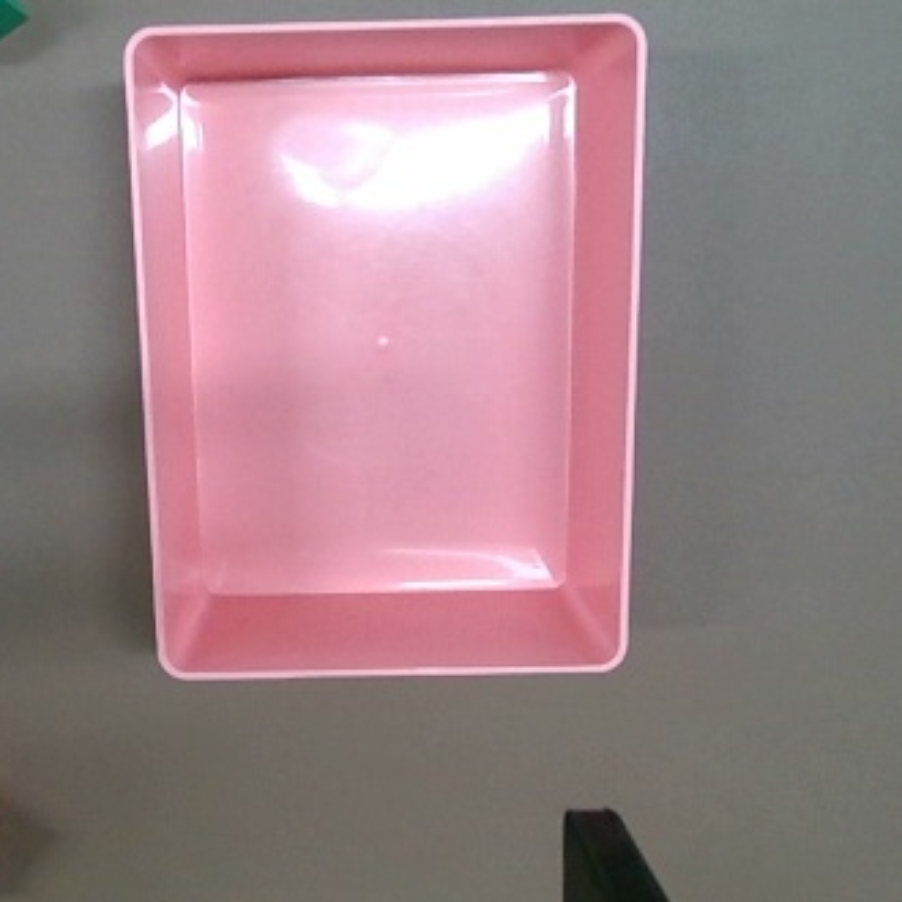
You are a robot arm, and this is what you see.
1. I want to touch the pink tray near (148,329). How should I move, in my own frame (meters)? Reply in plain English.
0.072 m to the left, 0.073 m up and 0.375 m forward in the hand's frame.
